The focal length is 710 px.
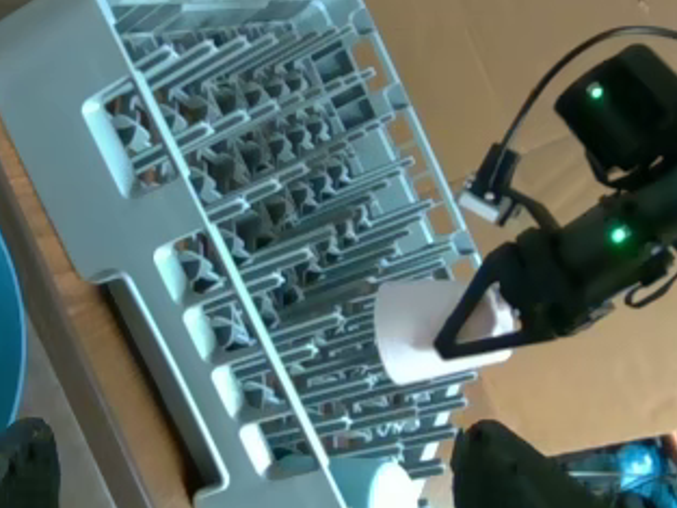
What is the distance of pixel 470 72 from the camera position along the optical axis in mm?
951

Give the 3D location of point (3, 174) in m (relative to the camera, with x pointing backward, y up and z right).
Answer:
(-0.376, 0.045, -0.189)

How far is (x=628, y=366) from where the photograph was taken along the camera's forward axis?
3.193 ft

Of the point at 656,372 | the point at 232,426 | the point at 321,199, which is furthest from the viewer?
the point at 656,372

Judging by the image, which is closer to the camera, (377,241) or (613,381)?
(377,241)

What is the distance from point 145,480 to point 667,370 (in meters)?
0.757

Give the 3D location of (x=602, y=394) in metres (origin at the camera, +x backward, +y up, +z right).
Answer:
(-0.991, -0.186, 0.348)

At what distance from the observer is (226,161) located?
0.583 meters

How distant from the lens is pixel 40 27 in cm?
38.4

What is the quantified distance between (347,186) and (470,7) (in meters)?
0.352

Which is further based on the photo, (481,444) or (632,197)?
(632,197)

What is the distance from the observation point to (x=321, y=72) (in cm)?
81.4

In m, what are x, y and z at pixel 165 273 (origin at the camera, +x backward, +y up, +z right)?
(-0.403, -0.011, -0.101)

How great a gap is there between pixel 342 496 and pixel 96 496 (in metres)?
0.144

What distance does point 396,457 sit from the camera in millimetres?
660

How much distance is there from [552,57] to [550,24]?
4.1 centimetres

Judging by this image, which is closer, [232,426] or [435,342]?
[232,426]

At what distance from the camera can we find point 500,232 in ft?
3.215

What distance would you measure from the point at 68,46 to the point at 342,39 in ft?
1.580

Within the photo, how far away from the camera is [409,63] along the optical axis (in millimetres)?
973

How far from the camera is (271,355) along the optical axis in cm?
40.0

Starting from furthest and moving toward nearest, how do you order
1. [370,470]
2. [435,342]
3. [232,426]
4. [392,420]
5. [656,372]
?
[656,372]
[392,420]
[435,342]
[370,470]
[232,426]

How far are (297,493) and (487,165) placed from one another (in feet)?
0.837
